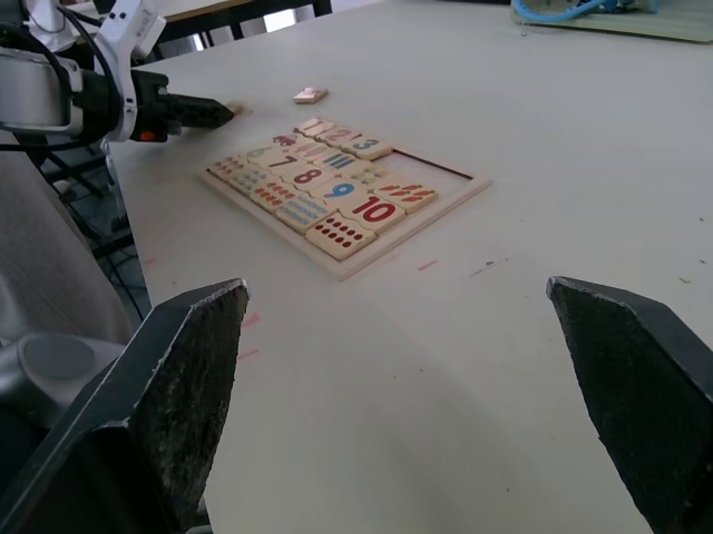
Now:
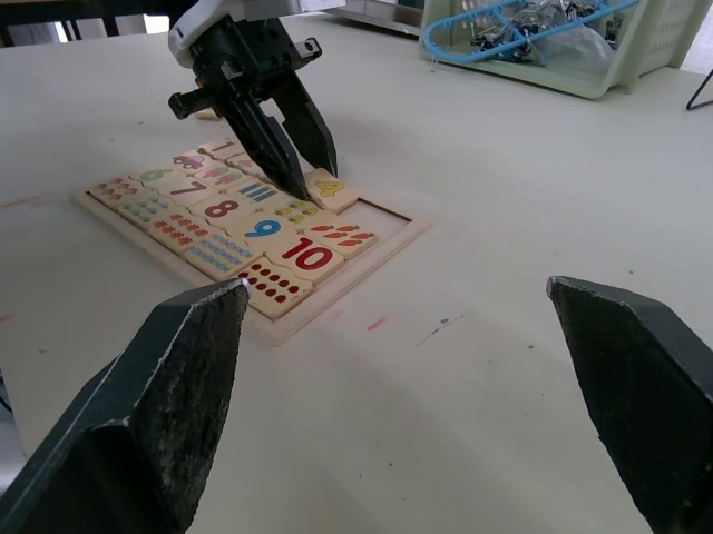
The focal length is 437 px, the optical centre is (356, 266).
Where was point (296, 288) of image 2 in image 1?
[361, 236]
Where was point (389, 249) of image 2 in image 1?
[448, 204]
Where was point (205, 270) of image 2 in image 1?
[290, 224]
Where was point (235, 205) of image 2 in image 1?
[319, 172]
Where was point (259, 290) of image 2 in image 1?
[330, 238]
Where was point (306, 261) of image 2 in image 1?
[372, 215]
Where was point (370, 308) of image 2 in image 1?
[423, 252]
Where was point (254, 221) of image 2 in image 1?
[333, 185]
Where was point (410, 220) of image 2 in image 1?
[471, 178]
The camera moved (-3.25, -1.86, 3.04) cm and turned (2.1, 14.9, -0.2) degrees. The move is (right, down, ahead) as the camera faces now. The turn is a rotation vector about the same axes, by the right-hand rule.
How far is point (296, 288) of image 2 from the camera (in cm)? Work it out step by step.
Match in image 1: (361, 236)
Lens distortion: small
Corrected for the turn = (361, 236) rotated by (-2.1, -14.9, 0.2) degrees = (245, 251)
Disparity in x = 245 - 296 = -51 px
Pixels from centre = 245 - 356 = -111 px
Depth = (focal length · move right - pixels from centre · move ahead) / disparity = (437 · (-3.25) - (-111) · 3.04) / (-51) = (-1420.25 - (-337.44)) / (-51) = -1082.81 / (-51) = 21.2 cm
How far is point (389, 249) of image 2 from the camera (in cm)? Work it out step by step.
Match in image 1: (448, 204)
Lens distortion: small
Corrected for the turn = (448, 204) rotated by (-2.1, -14.9, 0.2) degrees = (333, 222)
Disparity in x = 333 - 389 = -56 px
Pixels from centre = 333 - 356 = -23 px
Depth = (focal length · move right - pixels from centre · move ahead) / disparity = (437 · (-3.25) - (-23) · 3.04) / (-56) = (-1420.25 - (-69.92)) / (-56) = -1350.33 / (-56) = 24.1 cm
